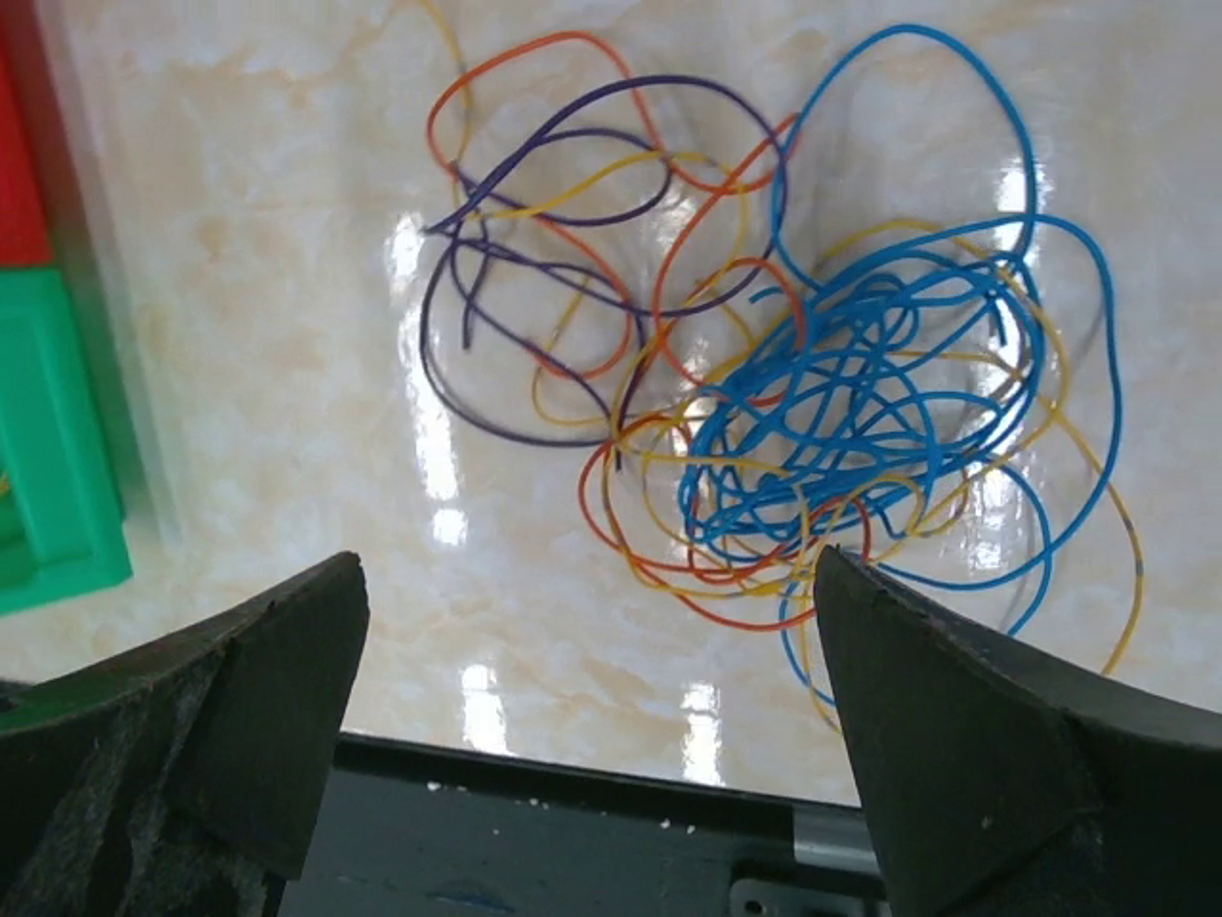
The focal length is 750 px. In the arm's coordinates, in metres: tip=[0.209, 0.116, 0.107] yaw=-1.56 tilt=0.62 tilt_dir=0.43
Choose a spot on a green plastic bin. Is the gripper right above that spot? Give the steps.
Green plastic bin: at (62, 520)
Going straight down, the gripper lands at: (681, 440)
Error right in the picture ≈ -0.220 m
Error up in the picture ≈ -0.040 m
Picture right, in the arm's axes = (cos(yaw), sin(yaw)) = (cos(-1.56), sin(-1.56)) = (0.011, -1.000)
Picture up, in the arm's axes = (-sin(yaw), cos(yaw)) = (1.000, 0.011)
Move = error right · picture right + error up · picture up = -0.220 · (0.011, -1.000) + (-0.040) · (1.000, 0.011) = (-0.042, 0.220) m
New position = tip + move = (0.209, 0.116) + (-0.042, 0.220) = (0.167, 0.336) m
Distance to move = √((-0.042)² + 0.220²) = 0.224 m
Lined up (within 0.02 m)? 0.224 ≥ 0.02, so no
